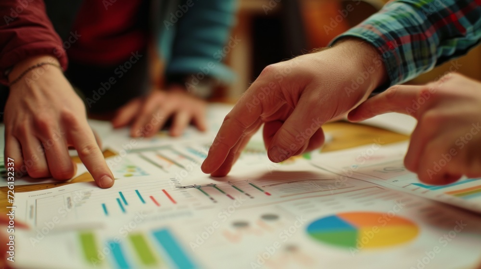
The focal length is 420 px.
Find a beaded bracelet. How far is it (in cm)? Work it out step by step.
Pixel: (31, 68)
Edges: (8, 84), (57, 64)
Apparent span = √((57 - 8)² + (84 - 64)²) = 53 px
Physical span ≈ 6.0 cm
Distance from the camera = focal length × physical span / apparent span = 420 × 6.0 / 53 = 47.5 cm
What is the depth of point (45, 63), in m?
0.471
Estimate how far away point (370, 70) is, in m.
0.436
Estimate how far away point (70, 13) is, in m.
0.644
